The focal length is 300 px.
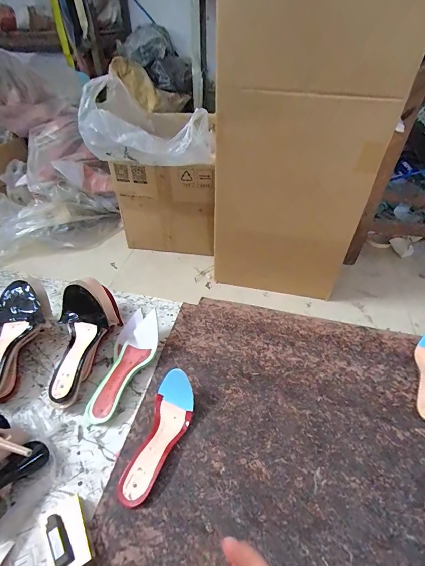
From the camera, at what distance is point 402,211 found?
110.7 cm

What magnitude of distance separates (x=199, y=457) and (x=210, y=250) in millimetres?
563

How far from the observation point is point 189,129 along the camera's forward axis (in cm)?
68.2

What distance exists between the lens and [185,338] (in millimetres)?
715

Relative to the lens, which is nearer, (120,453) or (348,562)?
(348,562)

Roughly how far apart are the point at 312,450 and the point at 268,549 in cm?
16.5

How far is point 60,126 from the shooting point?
1.05m

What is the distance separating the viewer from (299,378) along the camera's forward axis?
644mm

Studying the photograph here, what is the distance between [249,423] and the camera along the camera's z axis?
0.57 m

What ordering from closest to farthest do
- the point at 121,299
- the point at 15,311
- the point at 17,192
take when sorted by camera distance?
the point at 15,311
the point at 121,299
the point at 17,192

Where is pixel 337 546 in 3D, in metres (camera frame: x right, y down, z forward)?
(0.185, 0.392, 0.448)

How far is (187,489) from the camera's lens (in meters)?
0.50

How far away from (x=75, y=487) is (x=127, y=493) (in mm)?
93

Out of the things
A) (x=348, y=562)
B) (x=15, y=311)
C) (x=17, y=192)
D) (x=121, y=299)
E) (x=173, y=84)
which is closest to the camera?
(x=348, y=562)

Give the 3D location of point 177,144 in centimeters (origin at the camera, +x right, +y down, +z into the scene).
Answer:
(-7.8, -31.0, 67.4)

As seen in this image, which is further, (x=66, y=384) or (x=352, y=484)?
(x=66, y=384)

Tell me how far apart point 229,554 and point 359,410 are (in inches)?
17.96

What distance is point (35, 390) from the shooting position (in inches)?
24.67

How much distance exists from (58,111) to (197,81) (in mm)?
669

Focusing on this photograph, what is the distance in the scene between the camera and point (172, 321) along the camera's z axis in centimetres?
75.8

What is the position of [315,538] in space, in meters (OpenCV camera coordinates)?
(0.155, 0.386, 0.455)

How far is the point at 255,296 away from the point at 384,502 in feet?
1.62

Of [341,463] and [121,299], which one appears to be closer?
[341,463]
